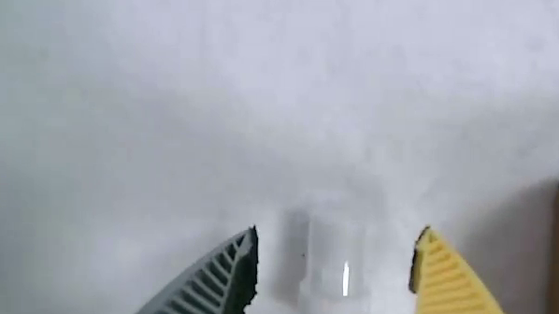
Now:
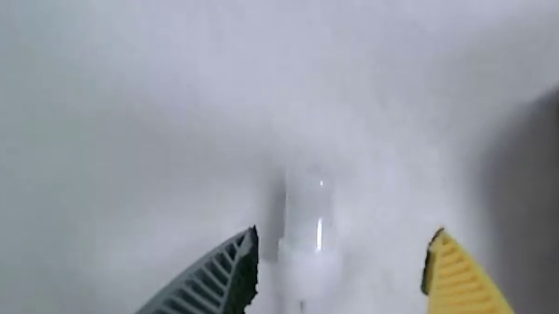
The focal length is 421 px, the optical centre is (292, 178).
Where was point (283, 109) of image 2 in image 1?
[265, 154]
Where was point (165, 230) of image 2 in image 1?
[104, 263]
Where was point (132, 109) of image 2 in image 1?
[91, 121]
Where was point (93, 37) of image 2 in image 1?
[62, 32]
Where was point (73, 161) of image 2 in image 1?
[10, 166]
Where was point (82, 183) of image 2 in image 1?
[16, 193]
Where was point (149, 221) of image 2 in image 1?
[86, 249]
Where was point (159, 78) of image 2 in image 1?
[130, 92]
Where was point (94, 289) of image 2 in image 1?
out of view
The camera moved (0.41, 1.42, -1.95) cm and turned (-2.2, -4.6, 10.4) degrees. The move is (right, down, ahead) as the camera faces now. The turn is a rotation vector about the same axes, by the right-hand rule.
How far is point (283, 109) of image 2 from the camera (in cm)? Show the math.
Same point in image 1: (265, 154)
Lens distortion: small
Without the rotation = (265, 154) rotated by (2.2, 4.6, -10.4) degrees = (293, 140)
Parallax in y = 140 - 109 = 31 px
Pixels from centre = 140 - 178 = -38 px
Depth = (focal length * move down - pixels from centre * move ahead) / parallax = (421 * 1.42 - (-38) * (-1.95)) / 31 = (597.82 - 74.1) / 31 = 523.72 / 31 = 16.9 cm
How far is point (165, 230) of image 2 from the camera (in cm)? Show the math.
Same point in image 1: (104, 263)
Lens distortion: small
Without the rotation = (104, 263) rotated by (2.2, 4.6, -10.4) degrees = (160, 272)
Parallax in y = 272 - 230 = 42 px
Pixels from centre = 272 - 178 = 94 px
Depth = (focal length * move down - pixels from centre * move ahead) / parallax = (421 * 1.42 - 94 * (-1.95)) / 42 = (597.82 - (-183.3)) / 42 = 781.12 / 42 = 18.6 cm
